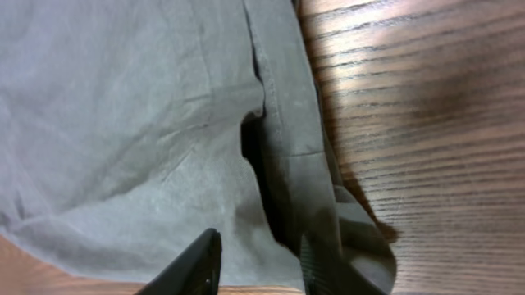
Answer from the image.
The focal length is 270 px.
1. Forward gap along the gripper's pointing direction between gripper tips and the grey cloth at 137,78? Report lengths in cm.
9.8cm
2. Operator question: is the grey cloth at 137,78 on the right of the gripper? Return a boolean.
false
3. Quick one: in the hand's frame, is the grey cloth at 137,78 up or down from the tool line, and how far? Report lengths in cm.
4.1cm up
